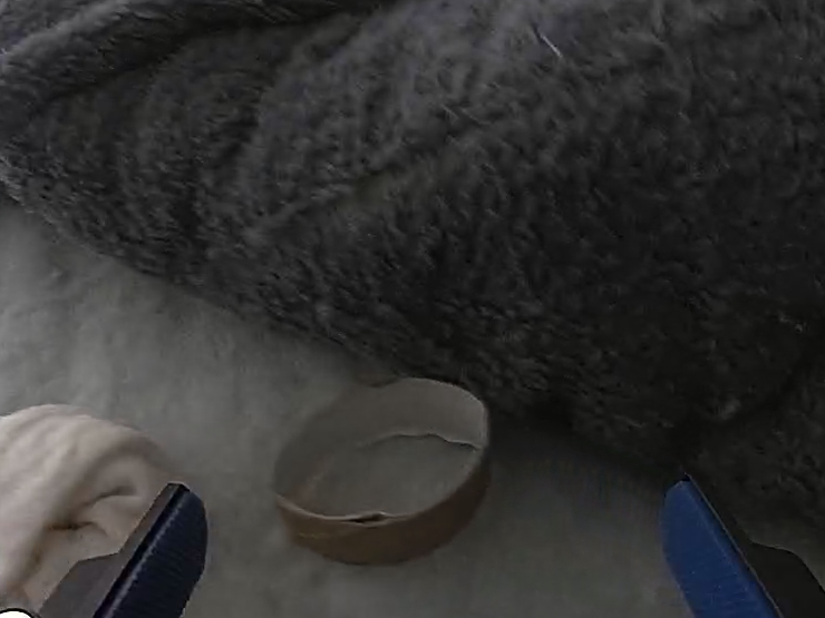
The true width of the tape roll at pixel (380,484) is 5.3 cm.
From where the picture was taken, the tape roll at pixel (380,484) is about 17.6 cm away.
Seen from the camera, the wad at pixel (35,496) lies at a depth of 13.5 cm.
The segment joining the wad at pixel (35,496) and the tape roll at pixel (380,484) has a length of 8.8 cm.
